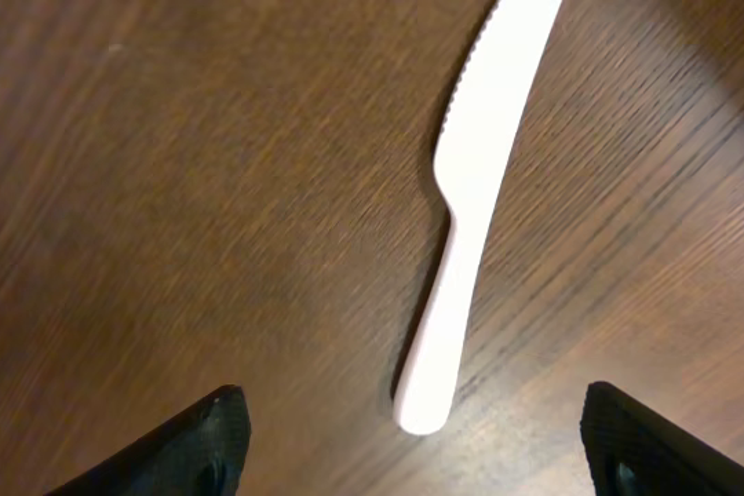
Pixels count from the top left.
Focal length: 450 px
Q1. how much further forward from the jaw tips to the knife at (489, 97)
[mm]
A1. about 67mm

Q2. Which direction, left or right, aligns the end effector with the knife at (489, 97)?
A2. right

